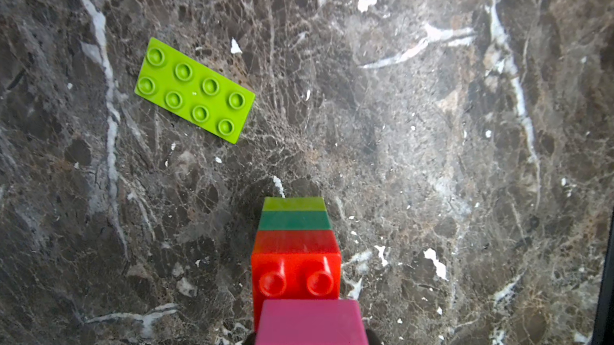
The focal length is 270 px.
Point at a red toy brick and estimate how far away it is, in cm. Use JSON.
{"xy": [297, 258], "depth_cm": 9.4}
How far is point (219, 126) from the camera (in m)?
0.16
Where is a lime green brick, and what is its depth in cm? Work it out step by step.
Position in the image: (177, 83)
Edge pixels: (179, 116), (205, 66)
Apparent span = sqrt((205 - 179)**2 + (116 - 66)**2) = 56 px
True span ~ 3.1 cm
Depth = focal length * true span / apparent span = 270 * 3.1 / 56 = 14.9 cm
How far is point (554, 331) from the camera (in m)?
0.23
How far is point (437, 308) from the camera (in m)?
0.22
